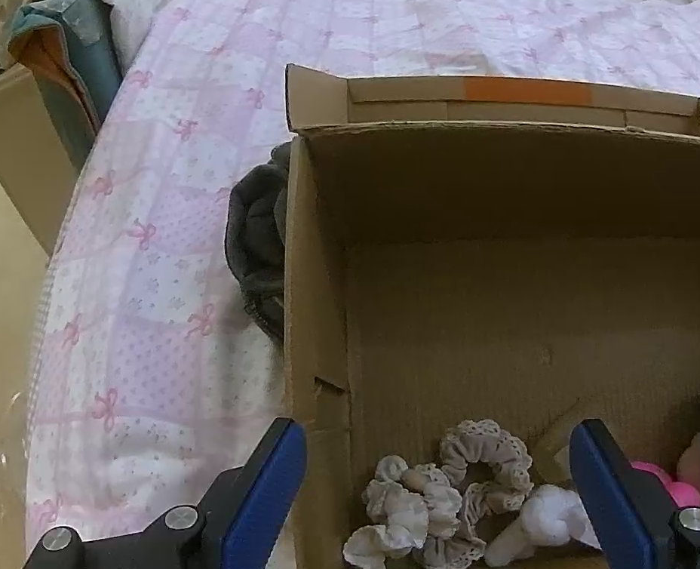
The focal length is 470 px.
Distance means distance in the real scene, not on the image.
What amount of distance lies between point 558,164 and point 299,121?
4.02 inches

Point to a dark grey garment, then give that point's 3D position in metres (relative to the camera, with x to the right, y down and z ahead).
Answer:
(255, 241), at (-0.059, -0.027, 0.284)

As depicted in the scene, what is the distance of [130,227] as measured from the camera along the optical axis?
0.32 meters

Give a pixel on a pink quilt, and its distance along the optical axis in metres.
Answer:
(157, 256), 0.318 metres

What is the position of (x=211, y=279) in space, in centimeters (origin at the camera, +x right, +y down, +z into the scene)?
(-9.7, -0.4, 31.4)

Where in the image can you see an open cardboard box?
(323,316)

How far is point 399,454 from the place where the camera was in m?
0.22

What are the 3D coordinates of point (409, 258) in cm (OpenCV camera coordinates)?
(3.1, -1.4, 24.5)

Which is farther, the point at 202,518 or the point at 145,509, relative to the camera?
the point at 145,509

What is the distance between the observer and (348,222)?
222 mm

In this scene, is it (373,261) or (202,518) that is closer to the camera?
(202,518)

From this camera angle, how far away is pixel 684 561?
0.175ft

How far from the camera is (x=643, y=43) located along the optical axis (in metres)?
0.52

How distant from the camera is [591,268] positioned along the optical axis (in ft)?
0.75

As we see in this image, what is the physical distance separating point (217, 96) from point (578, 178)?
0.37 meters

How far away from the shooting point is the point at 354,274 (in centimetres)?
24.6

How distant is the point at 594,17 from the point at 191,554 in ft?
2.58

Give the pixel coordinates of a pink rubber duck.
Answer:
[686, 494]

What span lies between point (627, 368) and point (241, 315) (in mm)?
233

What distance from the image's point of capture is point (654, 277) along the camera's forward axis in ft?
0.73

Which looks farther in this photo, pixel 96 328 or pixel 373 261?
pixel 96 328
